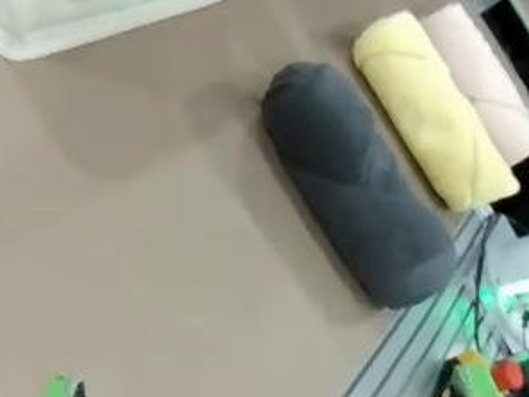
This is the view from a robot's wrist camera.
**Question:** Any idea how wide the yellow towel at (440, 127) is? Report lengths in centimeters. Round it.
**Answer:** 8

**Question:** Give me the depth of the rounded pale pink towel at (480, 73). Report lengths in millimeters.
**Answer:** 743

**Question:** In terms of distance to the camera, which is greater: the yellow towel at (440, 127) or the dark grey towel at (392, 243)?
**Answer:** yellow towel

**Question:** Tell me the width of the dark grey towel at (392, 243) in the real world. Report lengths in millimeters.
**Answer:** 73

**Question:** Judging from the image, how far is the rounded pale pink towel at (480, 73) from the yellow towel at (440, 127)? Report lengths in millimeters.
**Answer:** 171

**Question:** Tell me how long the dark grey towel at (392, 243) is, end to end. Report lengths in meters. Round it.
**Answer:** 0.20

